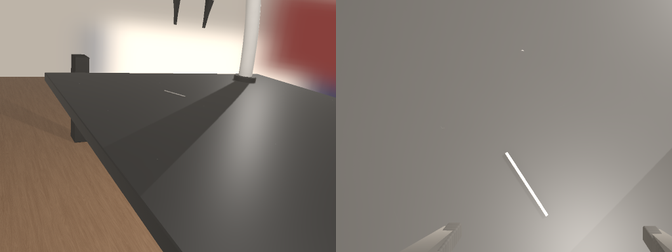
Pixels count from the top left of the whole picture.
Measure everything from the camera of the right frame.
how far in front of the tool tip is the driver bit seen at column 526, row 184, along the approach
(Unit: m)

approx. 0.196m

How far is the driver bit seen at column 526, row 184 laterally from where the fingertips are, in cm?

2.8cm left

